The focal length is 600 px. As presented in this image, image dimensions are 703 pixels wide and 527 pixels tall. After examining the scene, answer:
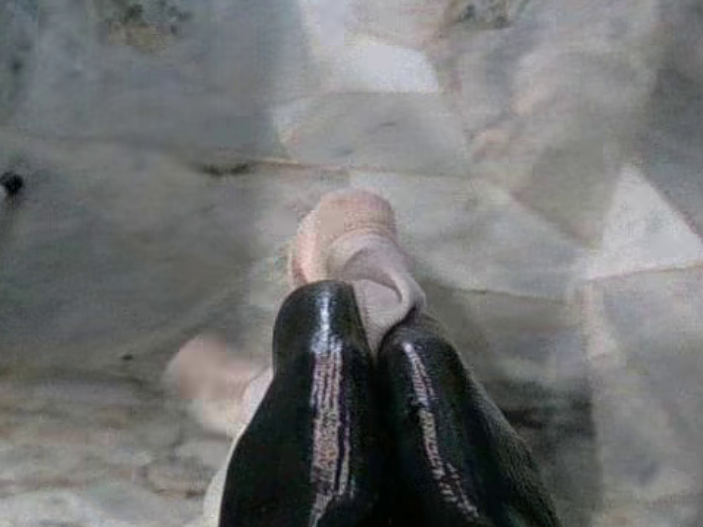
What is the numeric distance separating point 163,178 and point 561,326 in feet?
1.859

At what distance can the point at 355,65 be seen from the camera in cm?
86.4

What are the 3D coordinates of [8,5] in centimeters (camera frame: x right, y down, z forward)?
(-53.7, -40.4, 90.4)

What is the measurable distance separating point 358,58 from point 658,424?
622mm

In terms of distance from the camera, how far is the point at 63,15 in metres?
0.897

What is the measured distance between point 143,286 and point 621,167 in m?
0.668

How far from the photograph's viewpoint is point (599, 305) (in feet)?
2.443

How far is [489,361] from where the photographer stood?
0.718 m

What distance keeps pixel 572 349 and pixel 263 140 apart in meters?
0.493

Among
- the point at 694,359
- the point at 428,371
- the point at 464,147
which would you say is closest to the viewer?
the point at 428,371

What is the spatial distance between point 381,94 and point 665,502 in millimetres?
622

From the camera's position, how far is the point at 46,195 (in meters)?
0.824

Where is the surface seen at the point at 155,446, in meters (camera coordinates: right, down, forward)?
(-0.234, 0.218, 0.683)

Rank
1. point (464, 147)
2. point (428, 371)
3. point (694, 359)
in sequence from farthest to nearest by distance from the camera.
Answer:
point (464, 147)
point (694, 359)
point (428, 371)

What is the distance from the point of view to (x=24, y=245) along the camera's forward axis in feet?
2.646

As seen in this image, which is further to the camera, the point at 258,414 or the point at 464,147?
the point at 464,147

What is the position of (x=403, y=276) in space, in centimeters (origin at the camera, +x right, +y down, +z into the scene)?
(0.9, 0.2, 10.4)

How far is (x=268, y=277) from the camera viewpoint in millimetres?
776

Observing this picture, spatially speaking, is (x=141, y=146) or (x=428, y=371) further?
(x=141, y=146)

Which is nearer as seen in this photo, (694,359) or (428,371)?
(428,371)

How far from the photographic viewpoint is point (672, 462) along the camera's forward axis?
2.233 feet

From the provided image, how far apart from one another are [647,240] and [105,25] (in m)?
0.837

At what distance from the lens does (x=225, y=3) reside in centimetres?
89.9
